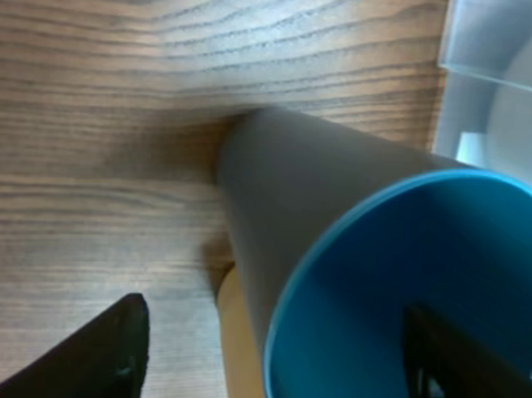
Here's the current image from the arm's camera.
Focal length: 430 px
How far should the end effector advance along its axis to be level with the big blue cup at (377, 227)? (in millimetres) No need to be exact.
99

How far left or right should I steer the arm to line up with the big blue cup at (377, 227)? (in millimetres) No need to be exact.
48 right

